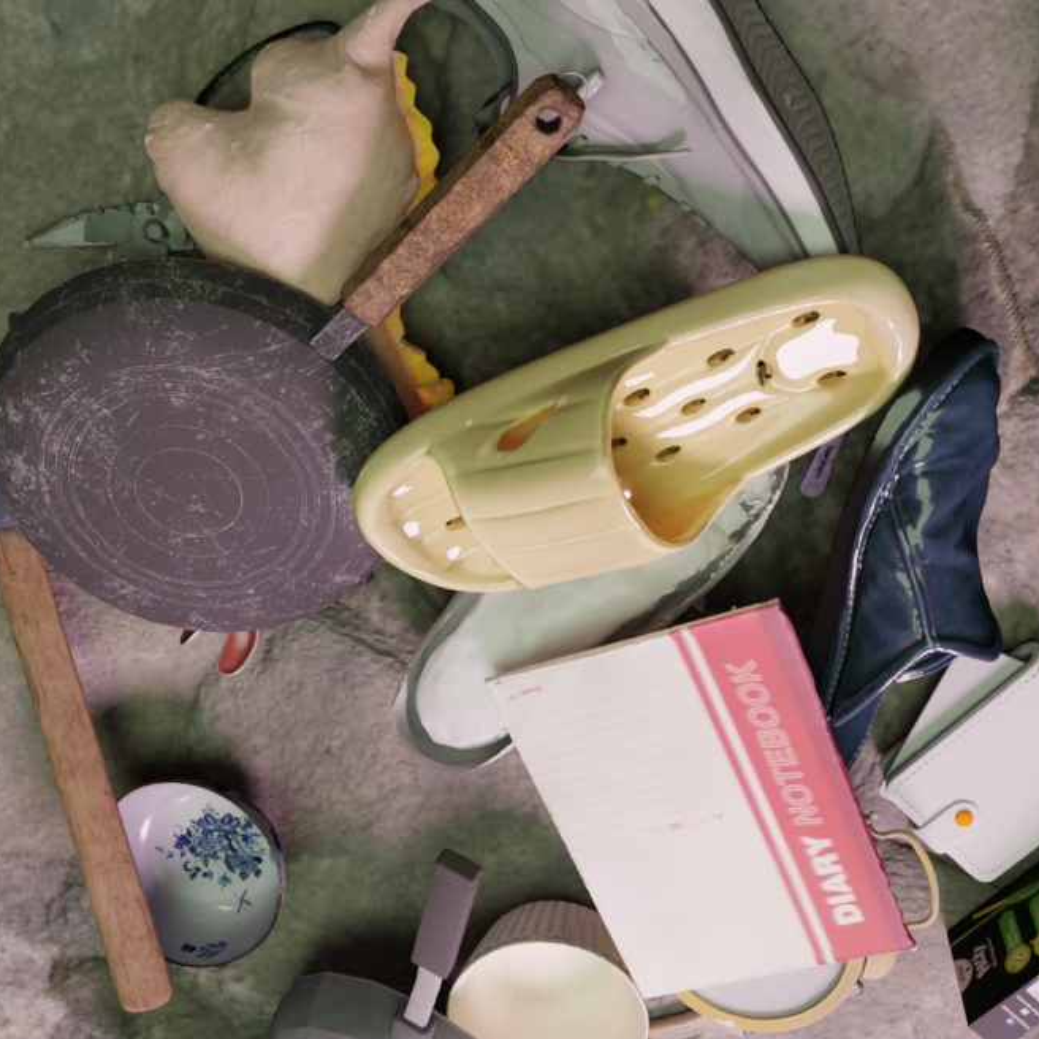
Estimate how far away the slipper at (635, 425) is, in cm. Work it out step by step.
Edges: (367, 542), (917, 324)
Actual span parallel to the image plane ≈ 25.5 cm
Span in the image = √((917 - 367)² + (542 - 324)²) = 592 px
Focal length ≈ 1450 px
Depth = focal length × actual span / span in the image = 1450 × 25.5 / 592 = 62.5 cm
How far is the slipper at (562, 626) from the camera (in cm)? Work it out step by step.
Edges: (416, 751), (785, 465)
Actual span parallel to the image plane ≈ 23.5 cm
Span in the image = √((785 - 416)² + (751 - 465)²) = 467 px
Depth = focal length × actual span / span in the image = 1450 × 23.5 / 467 = 73.0 cm
